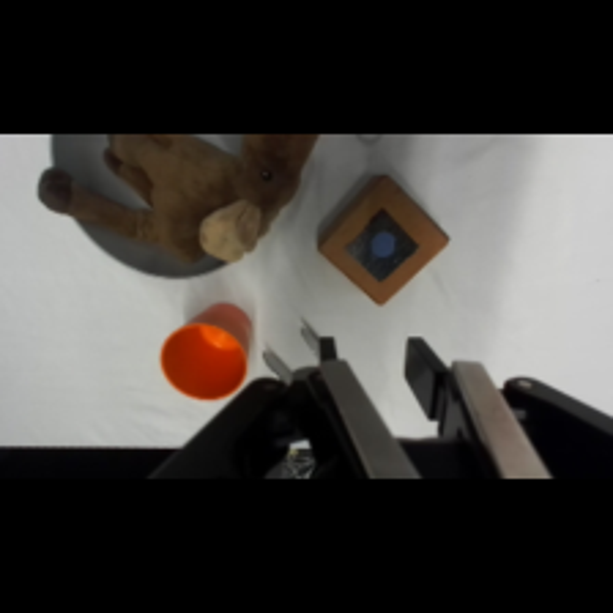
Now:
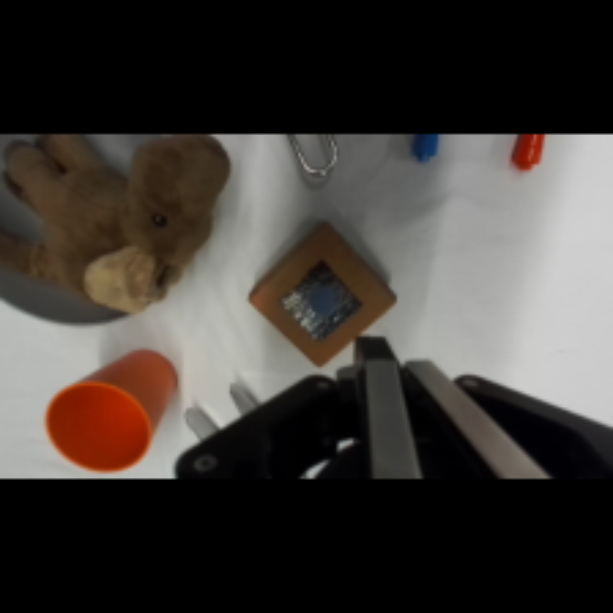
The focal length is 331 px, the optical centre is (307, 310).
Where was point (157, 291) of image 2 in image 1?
[255, 240]
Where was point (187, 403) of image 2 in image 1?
[261, 348]
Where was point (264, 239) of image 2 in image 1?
[324, 195]
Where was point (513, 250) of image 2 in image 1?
[554, 188]
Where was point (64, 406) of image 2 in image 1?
[171, 348]
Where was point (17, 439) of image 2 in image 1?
[119, 387]
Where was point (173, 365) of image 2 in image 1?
[247, 315]
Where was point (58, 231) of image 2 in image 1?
[173, 194]
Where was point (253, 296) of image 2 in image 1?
[321, 246]
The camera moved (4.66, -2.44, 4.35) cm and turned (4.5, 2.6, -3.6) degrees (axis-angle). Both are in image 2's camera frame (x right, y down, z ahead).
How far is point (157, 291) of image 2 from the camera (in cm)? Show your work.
In image 1: (255, 240)
Lens distortion: small
Corrected for the turn = (255, 240) rotated by (-4.5, -2.6, 3.6) degrees = (244, 263)
Shift in x = 244 - 157 = 87 px
Pixels from centre = 244 - 307 = -63 px
Depth = (focal length · move right - pixels from centre · move ahead) / shift = (331 · 4.66 - (-63) · 4.35) / 87 = (1542.46 - (-274.05)) / 87 = 1816.51 / 87 = 20.9 cm
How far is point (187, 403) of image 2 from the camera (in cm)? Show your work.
In image 1: (261, 348)
Lens distortion: small
Corrected for the turn = (261, 348) rotated by (-4.5, -2.6, 3.6) degrees = (242, 371)
Shift in x = 242 - 187 = 55 px
Pixels from centre = 242 - 307 = -65 px
Depth = (focal length · move right - pixels from centre · move ahead) / shift = (331 · 4.66 - (-65) · 4.35) / 55 = (1542.46 - (-282.75)) / 55 = 1825.21 / 55 = 33.2 cm
